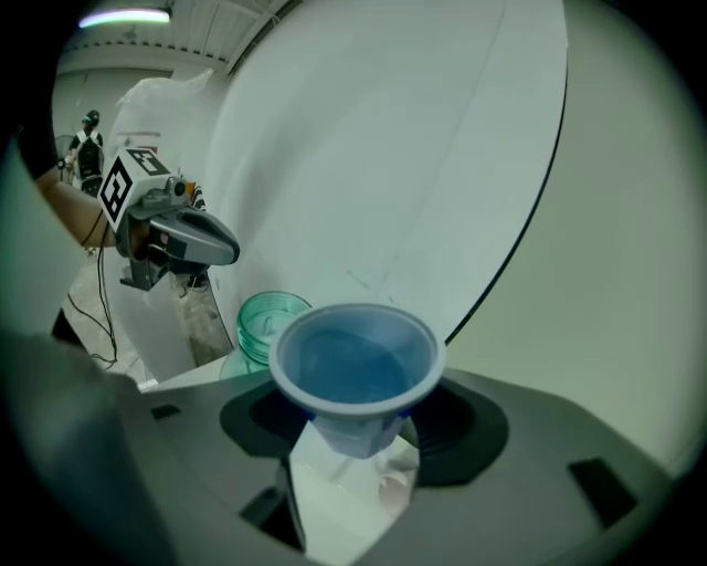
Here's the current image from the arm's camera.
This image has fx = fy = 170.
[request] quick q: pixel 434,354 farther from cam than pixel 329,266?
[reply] Nope.
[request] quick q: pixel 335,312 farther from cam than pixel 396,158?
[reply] Nope.
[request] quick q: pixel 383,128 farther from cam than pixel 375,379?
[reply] Yep.
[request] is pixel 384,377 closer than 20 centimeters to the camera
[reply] Yep.
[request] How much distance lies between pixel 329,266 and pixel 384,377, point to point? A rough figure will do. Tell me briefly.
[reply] It's about 19 centimeters.
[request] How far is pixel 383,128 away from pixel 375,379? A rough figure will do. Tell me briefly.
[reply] Approximately 27 centimeters.
